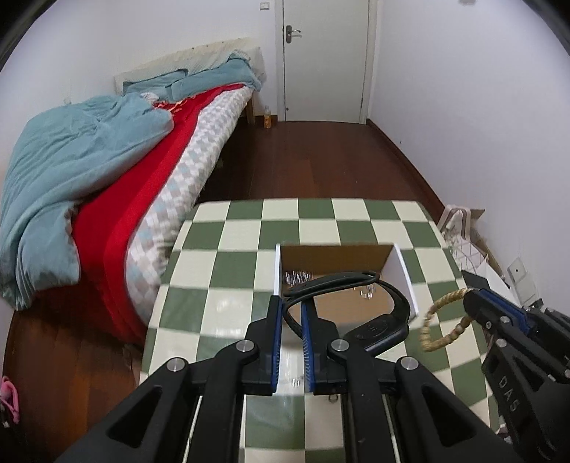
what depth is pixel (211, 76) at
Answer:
approx. 1.42 m
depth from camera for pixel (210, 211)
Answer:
approx. 0.46 m
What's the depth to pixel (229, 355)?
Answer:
approx. 0.07 m
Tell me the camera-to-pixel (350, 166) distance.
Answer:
approx. 1.42 m
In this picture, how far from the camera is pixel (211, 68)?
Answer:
approx. 1.50 m
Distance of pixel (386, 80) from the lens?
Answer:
approx. 1.44 m
